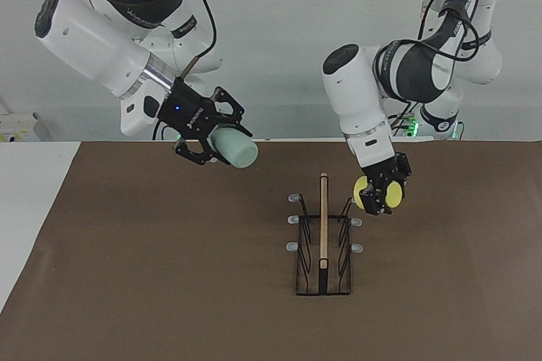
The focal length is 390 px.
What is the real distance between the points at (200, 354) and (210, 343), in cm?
3.1
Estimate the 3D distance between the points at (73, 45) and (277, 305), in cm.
63.6
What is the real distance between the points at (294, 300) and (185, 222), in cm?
37.5
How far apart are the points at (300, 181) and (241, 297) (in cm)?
38.6
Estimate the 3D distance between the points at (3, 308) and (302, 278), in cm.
69.4
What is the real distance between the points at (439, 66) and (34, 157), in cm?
119.1
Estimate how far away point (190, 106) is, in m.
0.640
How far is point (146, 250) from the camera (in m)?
1.000
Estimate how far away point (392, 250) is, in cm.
101.8
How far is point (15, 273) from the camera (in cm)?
95.7
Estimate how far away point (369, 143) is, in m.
0.696
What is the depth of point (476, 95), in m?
1.904
